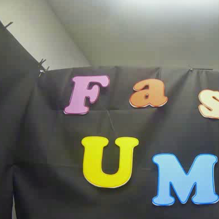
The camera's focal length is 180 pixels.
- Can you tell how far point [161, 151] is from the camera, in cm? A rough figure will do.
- 95 cm
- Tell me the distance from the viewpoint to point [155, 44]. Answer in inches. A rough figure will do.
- 99 in
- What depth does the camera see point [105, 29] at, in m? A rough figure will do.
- 2.52 m
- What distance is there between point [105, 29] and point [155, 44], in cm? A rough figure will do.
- 77 cm
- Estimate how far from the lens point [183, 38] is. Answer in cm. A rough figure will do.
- 227 cm
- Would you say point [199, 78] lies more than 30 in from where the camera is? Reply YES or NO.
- YES
